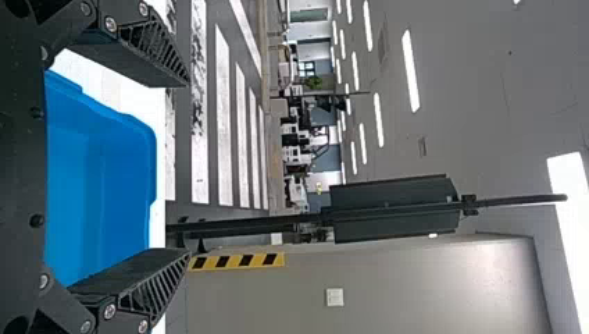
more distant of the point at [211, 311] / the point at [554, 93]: the point at [211, 311]
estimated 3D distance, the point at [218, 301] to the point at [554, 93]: 2.82 metres
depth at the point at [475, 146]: 3.01 metres
